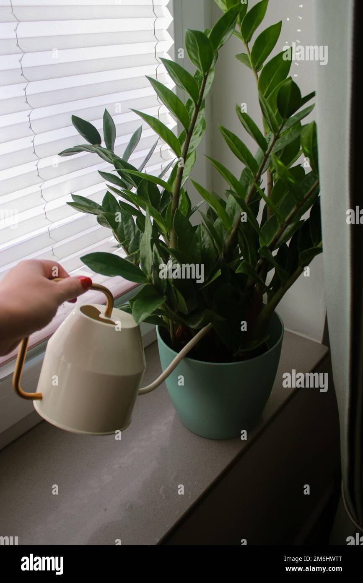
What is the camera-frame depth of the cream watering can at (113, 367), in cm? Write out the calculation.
Opposite edges: (13, 386), (210, 324)
True span across the view ≈ 22.8 cm
Apparent span = √((210 - 13)² + (386 - 324)²) = 207 px
Focal length ≈ 450 px
Depth = focal length × true span / apparent span = 450 × 22.8 / 207 = 49.6 cm
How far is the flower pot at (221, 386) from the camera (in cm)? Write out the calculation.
Opposite edges: (157, 339), (283, 339)
True span across the view ≈ 19.3 cm
Apparent span = 283 - 157 = 126 px
Depth = focal length × true span / apparent span = 450 × 19.3 / 126 = 68.9 cm
